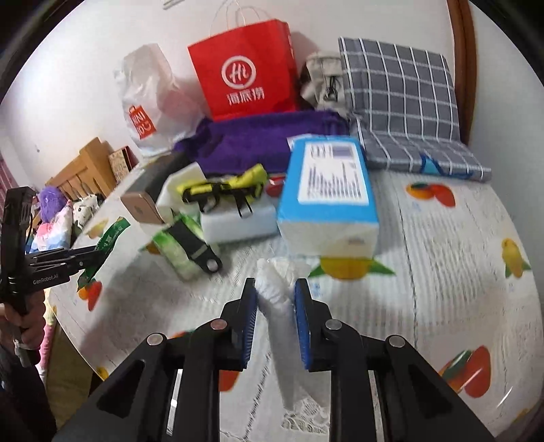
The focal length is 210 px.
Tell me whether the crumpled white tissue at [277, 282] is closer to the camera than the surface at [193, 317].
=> Yes
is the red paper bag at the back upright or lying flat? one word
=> upright
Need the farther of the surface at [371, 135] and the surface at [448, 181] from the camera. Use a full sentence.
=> As for the surface at [371, 135] and the surface at [448, 181], the farther away is the surface at [371, 135].
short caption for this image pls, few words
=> Robot grippers over a cluttered table
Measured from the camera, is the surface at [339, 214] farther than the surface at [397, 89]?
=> No
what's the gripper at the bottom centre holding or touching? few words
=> crumpled white tissue or cloth
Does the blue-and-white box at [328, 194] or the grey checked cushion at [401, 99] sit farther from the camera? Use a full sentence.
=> Between the blue-and-white box at [328, 194] and the grey checked cushion at [401, 99], the greater distance from the camera belongs to the grey checked cushion.
